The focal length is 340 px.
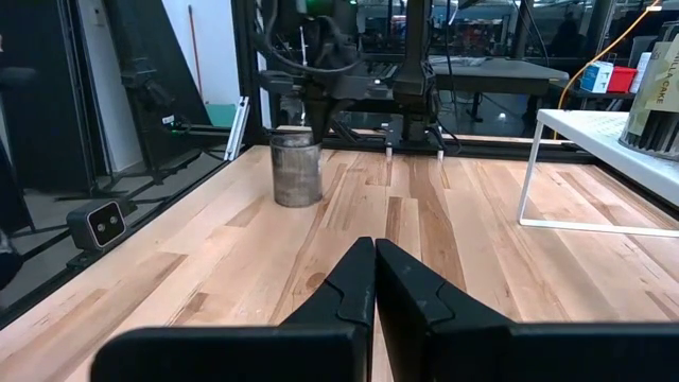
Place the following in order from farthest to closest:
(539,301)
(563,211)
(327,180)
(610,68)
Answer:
1. (610,68)
2. (327,180)
3. (563,211)
4. (539,301)

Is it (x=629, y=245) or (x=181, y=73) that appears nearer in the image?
(x=629, y=245)

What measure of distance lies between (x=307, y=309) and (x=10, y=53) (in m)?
3.112

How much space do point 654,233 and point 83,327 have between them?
659 millimetres

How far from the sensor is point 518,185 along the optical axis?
0.600 metres

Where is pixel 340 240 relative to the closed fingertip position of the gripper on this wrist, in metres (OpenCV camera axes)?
(-0.019, 0.040, 0.321)

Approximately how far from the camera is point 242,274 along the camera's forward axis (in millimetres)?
366

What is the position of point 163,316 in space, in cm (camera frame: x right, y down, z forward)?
(-16.5, 11.1, 30.9)

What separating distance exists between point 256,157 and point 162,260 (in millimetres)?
355

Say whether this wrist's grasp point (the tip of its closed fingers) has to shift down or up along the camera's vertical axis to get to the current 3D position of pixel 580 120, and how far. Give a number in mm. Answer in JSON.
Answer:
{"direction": "up", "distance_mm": 96}

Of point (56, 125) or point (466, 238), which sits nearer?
point (466, 238)

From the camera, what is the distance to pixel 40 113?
2.327m

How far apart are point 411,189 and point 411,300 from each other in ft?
1.708

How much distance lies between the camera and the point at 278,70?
43.5cm

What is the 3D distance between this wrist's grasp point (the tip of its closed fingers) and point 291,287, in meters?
0.261

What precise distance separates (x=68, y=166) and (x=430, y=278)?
3.180m

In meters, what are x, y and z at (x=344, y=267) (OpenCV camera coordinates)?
(-0.001, 0.018, 0.082)

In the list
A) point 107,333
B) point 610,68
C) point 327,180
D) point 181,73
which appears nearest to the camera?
point 107,333

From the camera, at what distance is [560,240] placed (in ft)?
1.439

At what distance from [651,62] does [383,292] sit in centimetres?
31.3

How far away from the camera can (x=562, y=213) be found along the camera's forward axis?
1.658ft

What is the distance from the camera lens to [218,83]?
2898 mm

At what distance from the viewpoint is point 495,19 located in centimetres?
231.2

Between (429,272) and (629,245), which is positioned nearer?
(429,272)

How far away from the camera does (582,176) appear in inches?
25.19

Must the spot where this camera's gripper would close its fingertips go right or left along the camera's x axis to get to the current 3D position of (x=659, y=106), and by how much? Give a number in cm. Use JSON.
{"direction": "right", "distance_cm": 22.0}

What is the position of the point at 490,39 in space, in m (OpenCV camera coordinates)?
(0.987, -1.052, 2.354)
